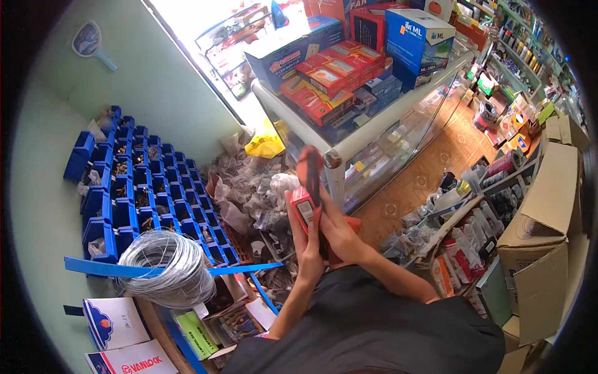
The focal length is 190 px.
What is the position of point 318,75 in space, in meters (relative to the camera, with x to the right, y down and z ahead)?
(0.036, -0.262, 0.379)

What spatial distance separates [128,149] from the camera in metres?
0.706

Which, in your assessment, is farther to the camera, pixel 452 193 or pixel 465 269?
pixel 452 193

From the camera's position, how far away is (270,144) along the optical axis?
1.473m

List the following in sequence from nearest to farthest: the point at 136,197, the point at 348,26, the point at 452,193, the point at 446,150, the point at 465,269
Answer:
the point at 348,26, the point at 465,269, the point at 136,197, the point at 452,193, the point at 446,150

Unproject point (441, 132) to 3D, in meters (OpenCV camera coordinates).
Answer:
(1.350, -0.564, 1.432)

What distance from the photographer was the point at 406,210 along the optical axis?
53.29 inches

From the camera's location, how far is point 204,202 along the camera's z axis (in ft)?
4.225

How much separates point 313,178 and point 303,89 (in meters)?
0.260

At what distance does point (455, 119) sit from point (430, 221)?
48.49 inches

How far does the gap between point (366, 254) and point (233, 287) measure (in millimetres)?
584

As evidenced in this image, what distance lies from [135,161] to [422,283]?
1419 mm

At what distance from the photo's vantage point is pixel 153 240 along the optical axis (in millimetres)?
374

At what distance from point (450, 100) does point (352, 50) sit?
188.0 centimetres

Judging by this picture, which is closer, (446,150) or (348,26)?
(348,26)

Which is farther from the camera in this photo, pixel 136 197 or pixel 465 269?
pixel 136 197

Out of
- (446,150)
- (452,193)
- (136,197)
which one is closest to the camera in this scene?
(136,197)

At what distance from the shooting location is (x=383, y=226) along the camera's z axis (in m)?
1.399

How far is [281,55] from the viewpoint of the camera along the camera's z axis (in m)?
0.361

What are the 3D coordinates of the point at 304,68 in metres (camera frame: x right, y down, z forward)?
(0.004, -0.304, 0.404)

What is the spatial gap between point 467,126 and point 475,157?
1.242 ft

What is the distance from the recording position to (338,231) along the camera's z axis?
29.5cm

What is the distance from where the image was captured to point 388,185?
1.480 m
